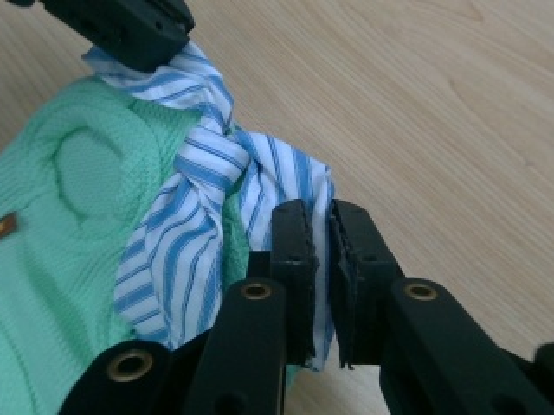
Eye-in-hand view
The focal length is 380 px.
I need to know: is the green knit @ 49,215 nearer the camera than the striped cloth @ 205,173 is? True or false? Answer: false
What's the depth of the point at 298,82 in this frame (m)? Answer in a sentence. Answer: The distance from the camera to the point at 298,82 is 0.199 m.
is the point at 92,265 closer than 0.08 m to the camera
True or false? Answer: false
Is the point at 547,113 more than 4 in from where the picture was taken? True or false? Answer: true
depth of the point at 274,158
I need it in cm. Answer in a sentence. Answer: The camera is separated from the point at 274,158 by 9.4 cm.
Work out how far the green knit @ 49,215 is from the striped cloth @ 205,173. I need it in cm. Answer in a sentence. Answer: The distance from the green knit @ 49,215 to the striped cloth @ 205,173 is 10.1 cm.
